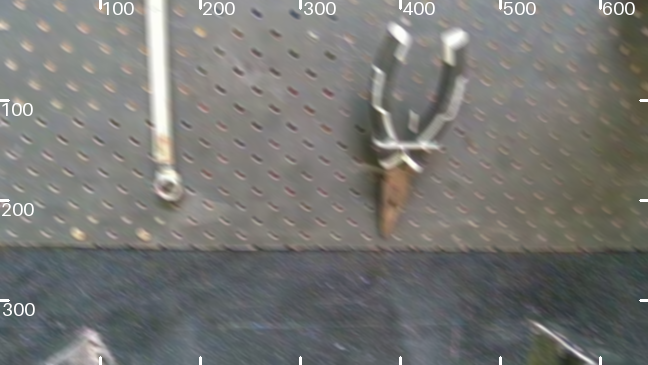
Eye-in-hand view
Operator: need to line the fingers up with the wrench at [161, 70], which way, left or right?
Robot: Left.
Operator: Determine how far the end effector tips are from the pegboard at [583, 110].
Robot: 33.6 centimeters.
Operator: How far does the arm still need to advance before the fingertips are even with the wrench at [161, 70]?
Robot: 22.3 centimeters.
